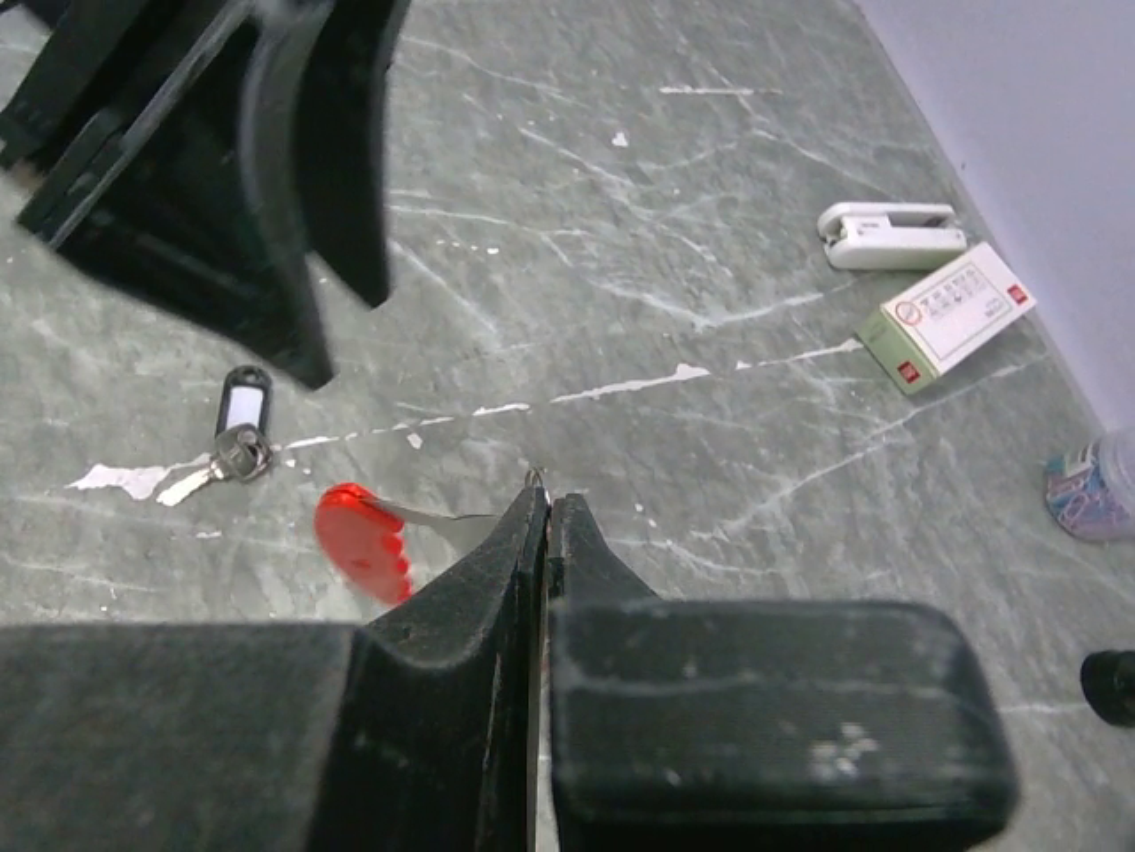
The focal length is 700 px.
How wide does the hand have to open to take the white box located at (949, 311)?
54 millimeters.

What's the distance from my viewpoint to the black-headed key located at (238, 433)?
331 millimeters.

What is the direct line distance between the black-headed key located at (238, 433) and the white scrap located at (121, 476)?
53 millimeters.

What depth would a depth sensor at the camera report for the white box located at (949, 311)?
437 millimeters.

